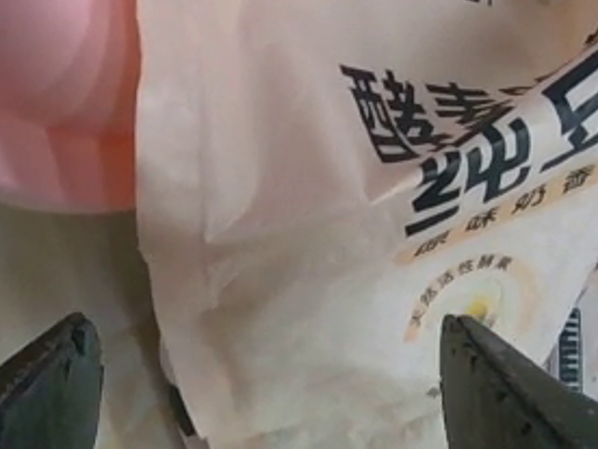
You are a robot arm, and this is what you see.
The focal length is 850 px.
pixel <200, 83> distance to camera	0.14 metres
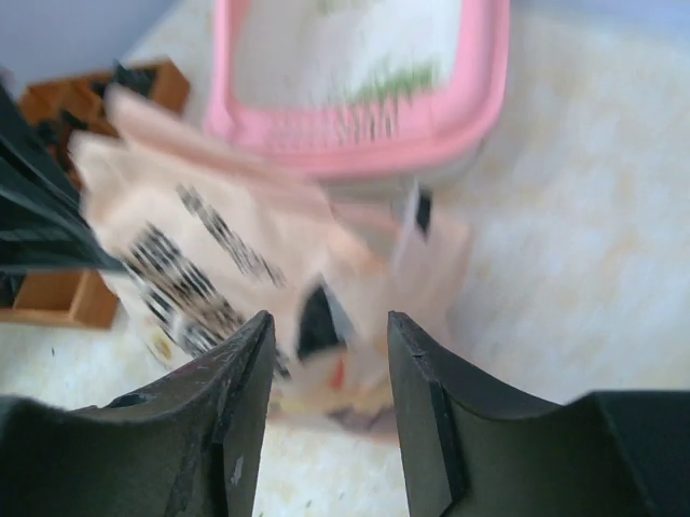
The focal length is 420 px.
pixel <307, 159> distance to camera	0.35 metres
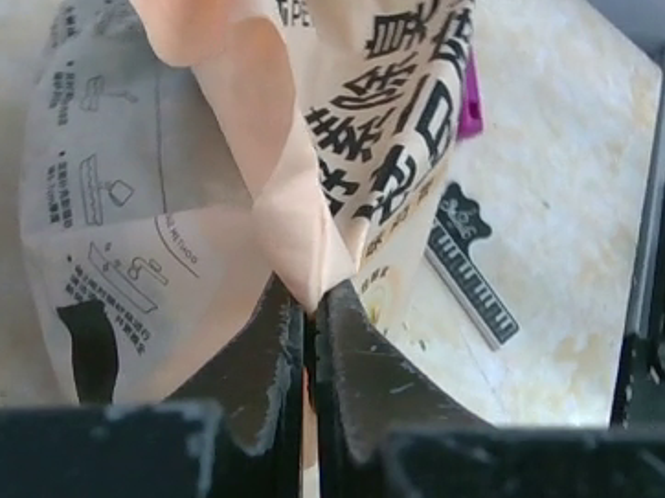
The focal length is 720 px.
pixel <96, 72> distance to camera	0.20 metres
